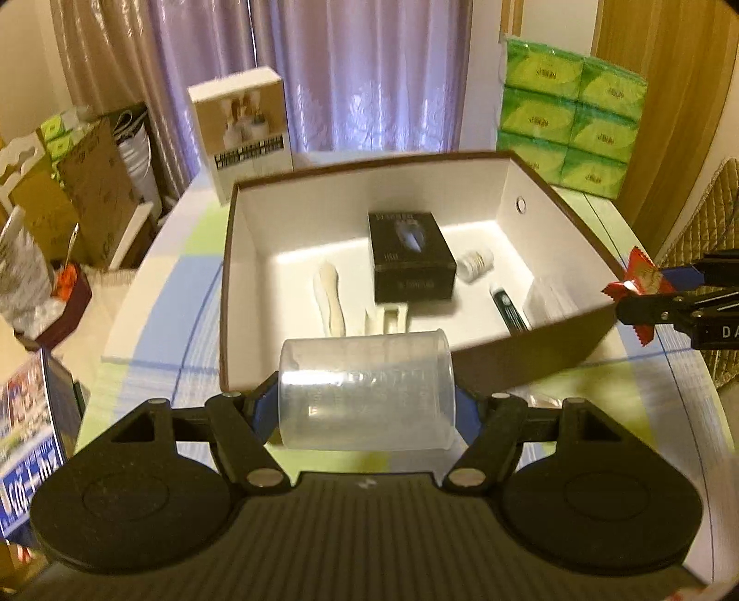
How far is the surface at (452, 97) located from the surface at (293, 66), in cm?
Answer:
65.7
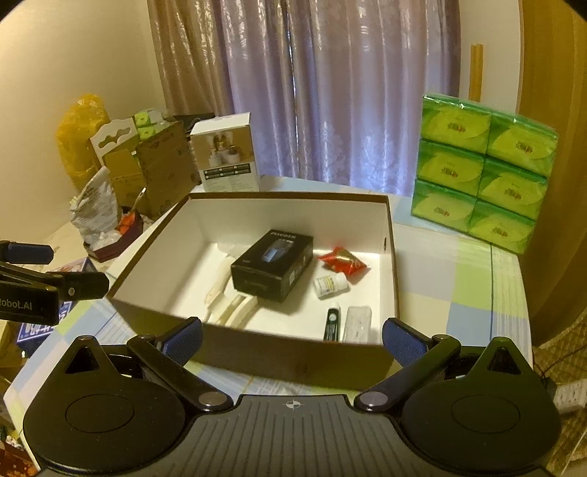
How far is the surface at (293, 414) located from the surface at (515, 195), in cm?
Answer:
52.0
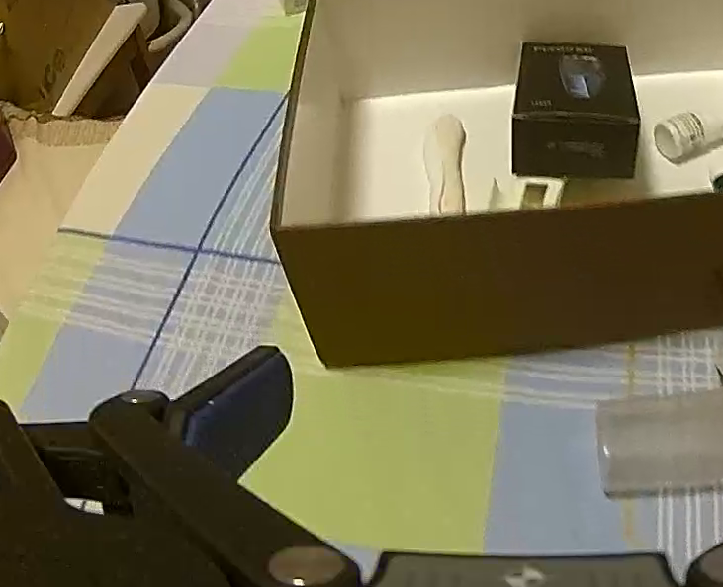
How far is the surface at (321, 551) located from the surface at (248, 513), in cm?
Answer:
1.1
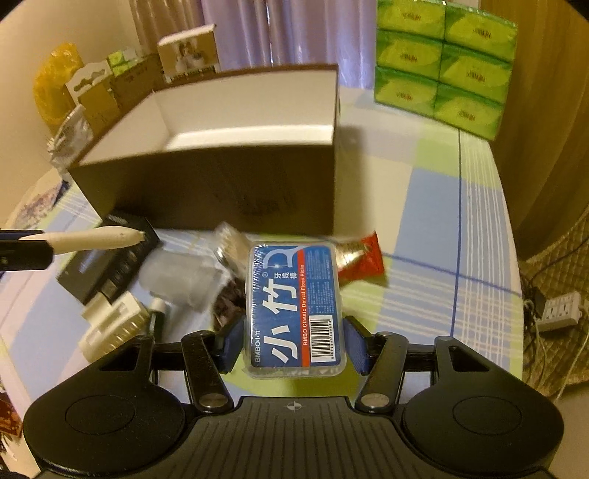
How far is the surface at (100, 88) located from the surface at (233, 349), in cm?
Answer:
135.4
